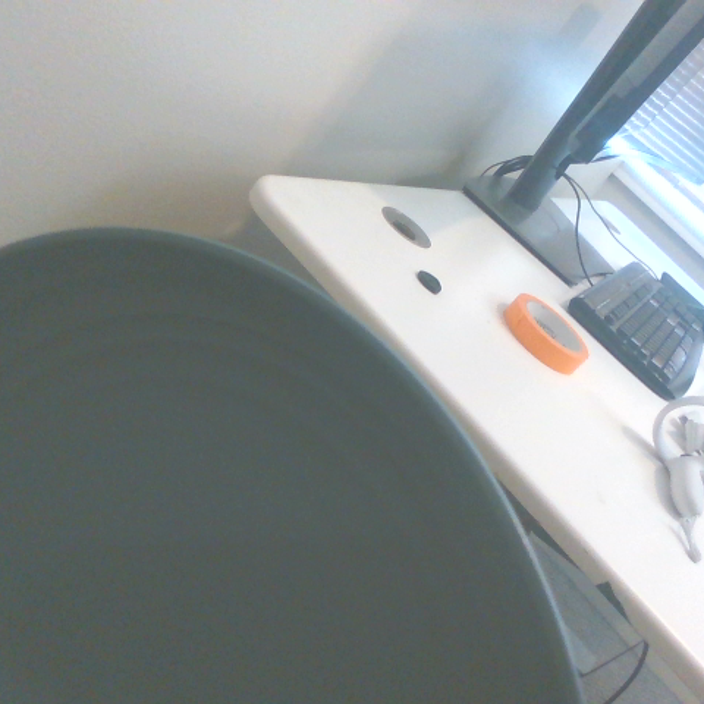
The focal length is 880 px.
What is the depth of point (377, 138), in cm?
116.2
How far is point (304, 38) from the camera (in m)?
0.893
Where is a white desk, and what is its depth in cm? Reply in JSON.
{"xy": [534, 382], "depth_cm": 90.3}
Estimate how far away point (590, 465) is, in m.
0.836
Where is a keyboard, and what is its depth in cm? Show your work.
Position in the image: (647, 324)
Endpoints: (605, 281), (697, 368)
Apparent span = √((697 - 605)² + (368 - 281)²) = 127 px
Real span ≈ 19.2 cm
Distance from the camera = focal length × real span / apparent span = 880 × 19.2 / 127 = 133.0 cm
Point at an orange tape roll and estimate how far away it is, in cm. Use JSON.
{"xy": [549, 330], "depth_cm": 102.3}
